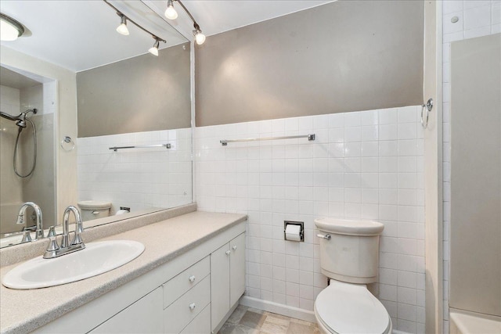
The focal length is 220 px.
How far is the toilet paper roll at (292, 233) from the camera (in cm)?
172.0
